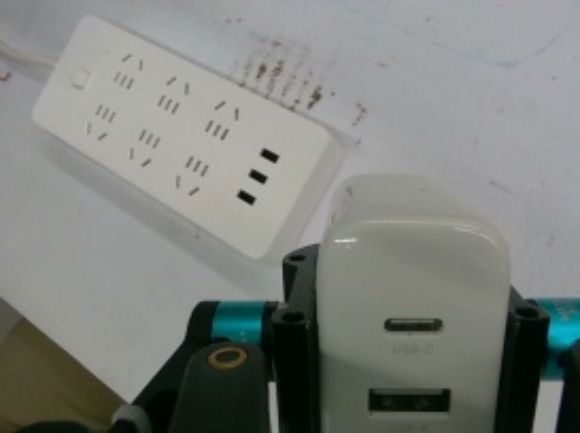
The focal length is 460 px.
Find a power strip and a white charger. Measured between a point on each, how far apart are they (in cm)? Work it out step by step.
Power strip: at (230, 160), depth: about 27.7 cm
White charger: at (413, 262), depth: about 7.3 cm
Gap in the image plane: about 9.7 cm
Depth gap = 27.7 - 7.3 = 20.4 cm
Total distance = sqrt(gap in the image plane^2 + depth gap^2) = sqrt(9.7^2 + 20.4^2) = 22.6 cm
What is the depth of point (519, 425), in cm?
8.5
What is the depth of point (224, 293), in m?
0.299
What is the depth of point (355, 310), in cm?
7.6
